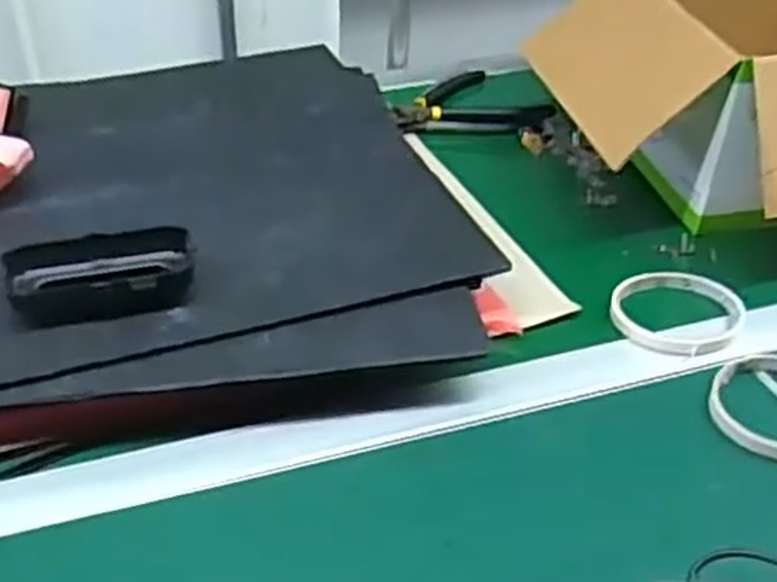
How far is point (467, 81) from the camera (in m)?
0.831
